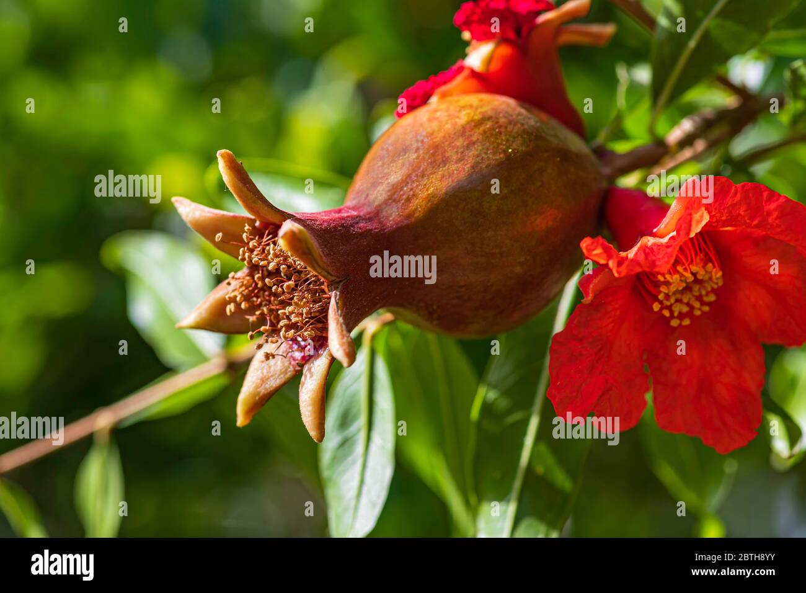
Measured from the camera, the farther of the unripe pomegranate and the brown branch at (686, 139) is the brown branch.
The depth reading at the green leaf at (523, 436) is 8.2 in.
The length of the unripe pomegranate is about 2.5 in.
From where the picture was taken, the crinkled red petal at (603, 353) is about 7.0 in away.
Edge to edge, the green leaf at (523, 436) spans 0.7 in.
